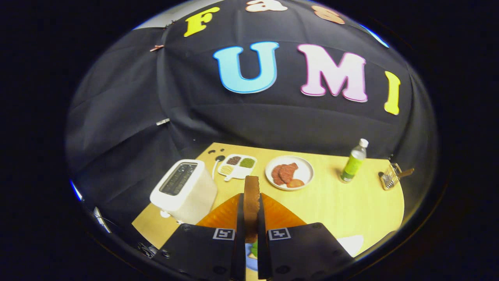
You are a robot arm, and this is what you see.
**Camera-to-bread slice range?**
About 11 centimetres.

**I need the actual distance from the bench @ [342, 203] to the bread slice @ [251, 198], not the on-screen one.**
About 44 centimetres.

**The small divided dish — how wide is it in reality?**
About 18 centimetres.

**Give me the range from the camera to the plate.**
About 51 centimetres.

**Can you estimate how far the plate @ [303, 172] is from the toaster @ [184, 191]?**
About 46 centimetres.

